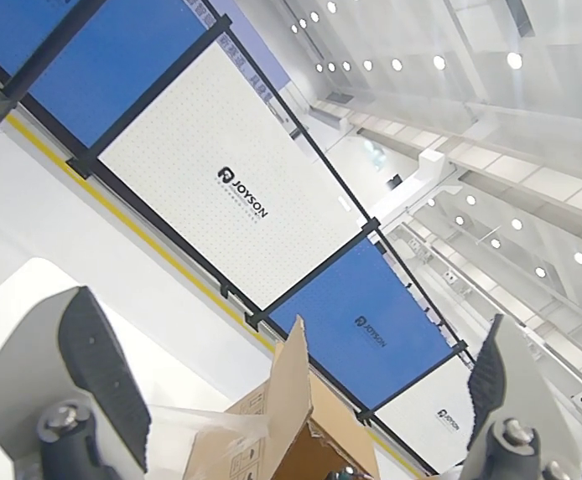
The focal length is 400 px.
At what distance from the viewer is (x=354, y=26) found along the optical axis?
7.561 meters

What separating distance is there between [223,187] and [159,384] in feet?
6.576

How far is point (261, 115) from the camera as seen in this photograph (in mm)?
2442

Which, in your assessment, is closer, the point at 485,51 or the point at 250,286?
the point at 250,286

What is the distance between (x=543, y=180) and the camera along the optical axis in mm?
6238

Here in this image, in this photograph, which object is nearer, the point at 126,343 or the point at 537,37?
the point at 126,343

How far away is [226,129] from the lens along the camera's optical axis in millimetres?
2440

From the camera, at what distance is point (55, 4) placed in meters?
2.126

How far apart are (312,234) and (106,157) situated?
1.349 metres

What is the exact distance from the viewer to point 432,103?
761.5cm

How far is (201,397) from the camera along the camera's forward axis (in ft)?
2.301

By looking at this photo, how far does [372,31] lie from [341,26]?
559 millimetres

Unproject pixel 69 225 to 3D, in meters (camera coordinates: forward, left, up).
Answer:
(1.902, 1.049, 0.069)

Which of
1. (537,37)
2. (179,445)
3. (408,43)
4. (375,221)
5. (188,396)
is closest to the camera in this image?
(179,445)

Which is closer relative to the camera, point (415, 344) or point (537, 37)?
point (415, 344)

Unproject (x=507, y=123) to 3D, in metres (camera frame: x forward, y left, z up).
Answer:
(6.639, -3.483, 1.871)

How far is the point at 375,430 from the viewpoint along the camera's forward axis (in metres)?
3.393

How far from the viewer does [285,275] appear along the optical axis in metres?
2.828

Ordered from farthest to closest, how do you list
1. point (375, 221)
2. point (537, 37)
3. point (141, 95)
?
point (537, 37) → point (375, 221) → point (141, 95)

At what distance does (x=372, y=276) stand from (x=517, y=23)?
15.839 ft

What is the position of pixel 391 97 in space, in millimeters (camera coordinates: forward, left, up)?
(7927, -1886, 2664)

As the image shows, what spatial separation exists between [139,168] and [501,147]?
6.055m

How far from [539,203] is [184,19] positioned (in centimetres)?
628.2
